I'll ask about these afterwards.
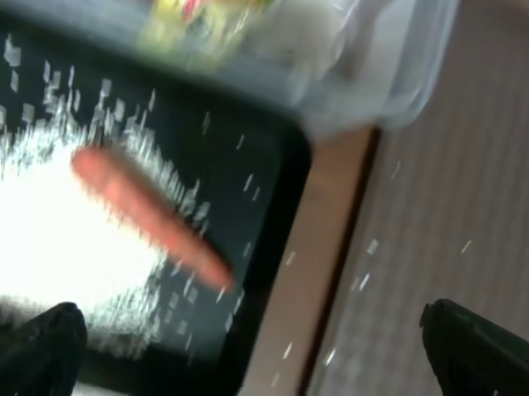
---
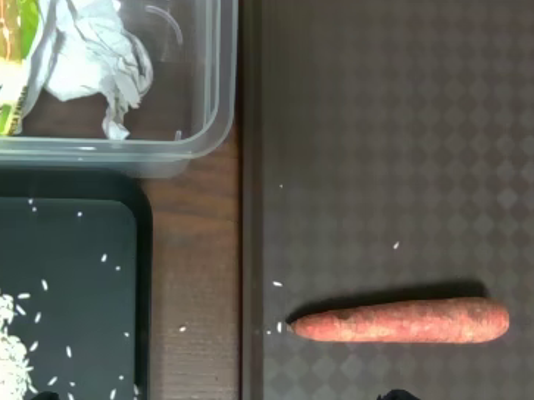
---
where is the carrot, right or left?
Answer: right
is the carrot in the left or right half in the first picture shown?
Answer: left
